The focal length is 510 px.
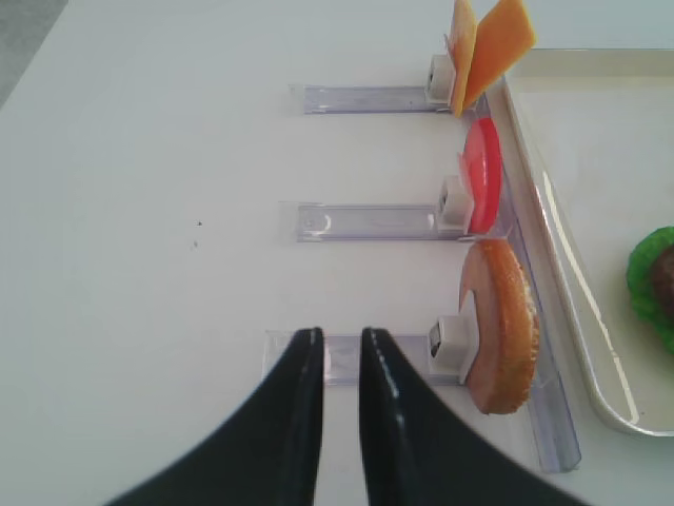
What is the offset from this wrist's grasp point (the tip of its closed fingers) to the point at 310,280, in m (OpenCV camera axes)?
(-0.020, 0.007, 0.228)

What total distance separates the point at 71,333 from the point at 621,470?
33.1cm

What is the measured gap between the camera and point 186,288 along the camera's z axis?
35.2 cm

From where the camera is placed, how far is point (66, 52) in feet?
1.737

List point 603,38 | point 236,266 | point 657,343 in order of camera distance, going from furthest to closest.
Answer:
point 603,38
point 236,266
point 657,343

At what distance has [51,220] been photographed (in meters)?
0.398

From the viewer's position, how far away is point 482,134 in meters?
0.320

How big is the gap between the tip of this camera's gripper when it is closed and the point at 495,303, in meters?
0.125

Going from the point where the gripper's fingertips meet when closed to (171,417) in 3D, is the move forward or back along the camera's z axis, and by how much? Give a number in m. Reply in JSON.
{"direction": "forward", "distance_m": 0.180}

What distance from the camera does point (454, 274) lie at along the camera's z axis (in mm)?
344

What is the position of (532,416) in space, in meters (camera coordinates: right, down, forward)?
(0.104, 0.101, 0.279)

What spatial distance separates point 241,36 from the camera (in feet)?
1.753

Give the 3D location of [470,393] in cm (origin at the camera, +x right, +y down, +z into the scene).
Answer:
(7.2, 9.0, 28.4)

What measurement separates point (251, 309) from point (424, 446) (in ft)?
0.909

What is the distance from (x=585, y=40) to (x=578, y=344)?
1.104 feet

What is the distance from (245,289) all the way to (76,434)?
5.02 inches

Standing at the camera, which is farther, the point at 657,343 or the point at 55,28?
the point at 55,28

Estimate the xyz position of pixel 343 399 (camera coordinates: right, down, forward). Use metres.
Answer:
(0.003, 0.097, 0.296)

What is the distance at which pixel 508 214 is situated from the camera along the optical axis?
0.361m

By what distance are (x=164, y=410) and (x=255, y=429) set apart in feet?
0.844

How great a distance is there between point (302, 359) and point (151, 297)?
0.280 meters

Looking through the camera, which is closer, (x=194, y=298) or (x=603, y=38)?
(x=194, y=298)

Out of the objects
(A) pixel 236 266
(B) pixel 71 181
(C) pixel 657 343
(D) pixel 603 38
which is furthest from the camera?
(D) pixel 603 38

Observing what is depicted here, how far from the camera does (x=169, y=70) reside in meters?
0.505

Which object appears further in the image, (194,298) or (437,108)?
(437,108)

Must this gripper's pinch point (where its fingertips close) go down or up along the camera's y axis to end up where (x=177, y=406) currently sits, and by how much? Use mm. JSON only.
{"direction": "down", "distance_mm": 76}

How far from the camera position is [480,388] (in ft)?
0.809
